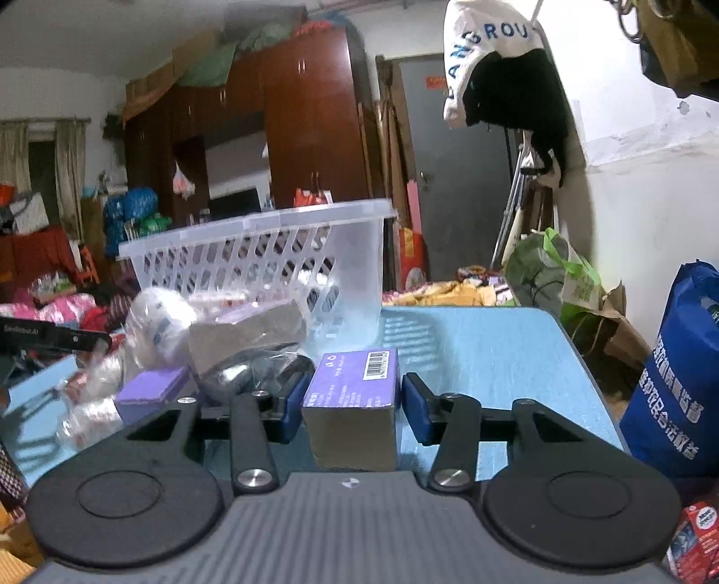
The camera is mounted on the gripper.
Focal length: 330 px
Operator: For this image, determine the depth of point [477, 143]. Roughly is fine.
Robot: approximately 2.3 m
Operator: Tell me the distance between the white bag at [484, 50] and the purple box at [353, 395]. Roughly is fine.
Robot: approximately 1.3 m
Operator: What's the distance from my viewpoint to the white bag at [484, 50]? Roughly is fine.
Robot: approximately 0.9 m
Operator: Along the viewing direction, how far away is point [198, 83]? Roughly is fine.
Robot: approximately 2.3 m
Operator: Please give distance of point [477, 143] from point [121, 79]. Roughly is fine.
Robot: approximately 4.2 m
